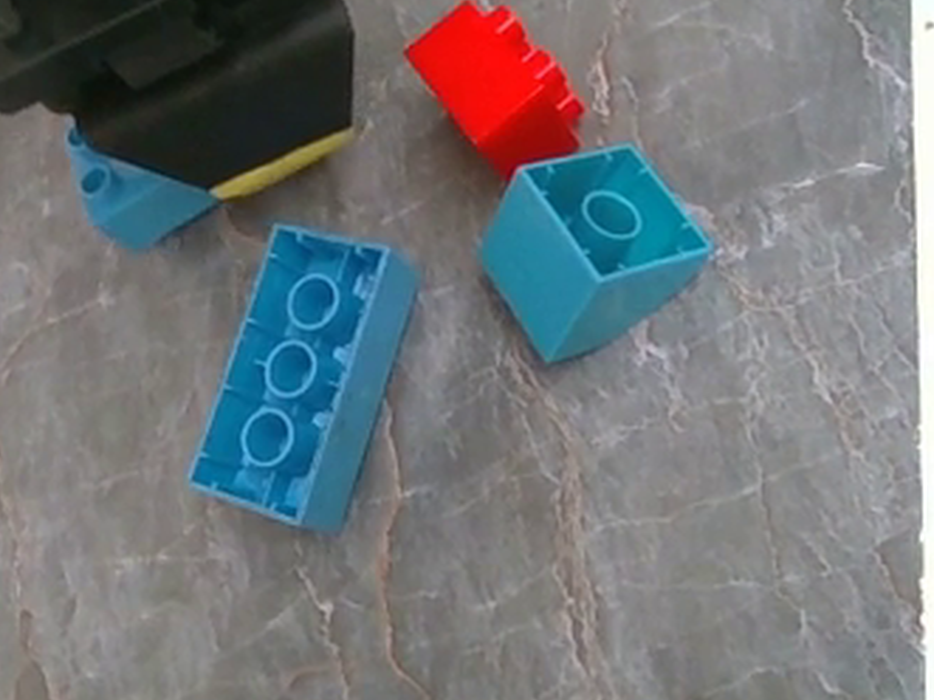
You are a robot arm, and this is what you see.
**If the arm must stay on the far side of the long blue brick at (303, 376) from the square blue brick at (596, 249), which side of the long blue brick at (303, 376) should it be on, left or right?
A) left
B) right**
A

**Which side, left or right, should the arm veer to deliberately nudge the long blue brick at (303, 376)?
A) right
B) left**
B

**Suppose the photo is turned upside down. Does the long blue brick at (303, 376) end up nearer the top than the square blue brick at (596, 249)?
A) no
B) yes**
B

